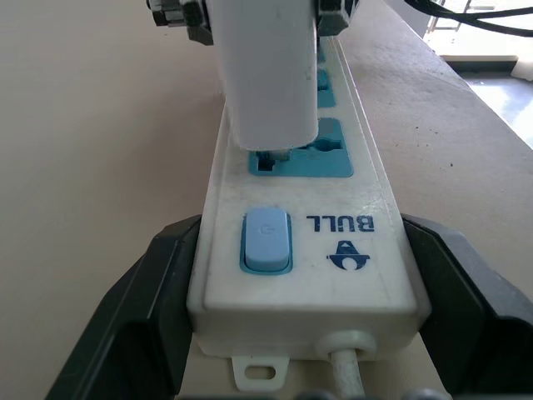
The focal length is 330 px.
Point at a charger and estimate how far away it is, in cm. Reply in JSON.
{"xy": [266, 75], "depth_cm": 7.7}
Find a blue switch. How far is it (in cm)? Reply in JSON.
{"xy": [266, 242], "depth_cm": 8.3}
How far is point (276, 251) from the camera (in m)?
0.081
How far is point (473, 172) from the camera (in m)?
0.160
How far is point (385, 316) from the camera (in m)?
0.075
